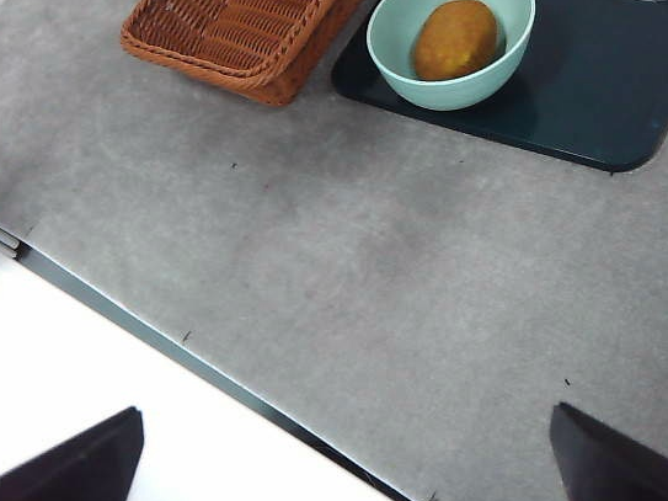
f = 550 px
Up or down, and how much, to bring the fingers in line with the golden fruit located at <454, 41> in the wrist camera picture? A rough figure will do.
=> Just 93 millimeters up.
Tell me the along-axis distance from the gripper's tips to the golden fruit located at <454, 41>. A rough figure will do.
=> Approximately 338 millimeters.
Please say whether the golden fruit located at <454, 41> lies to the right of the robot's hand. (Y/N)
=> Y
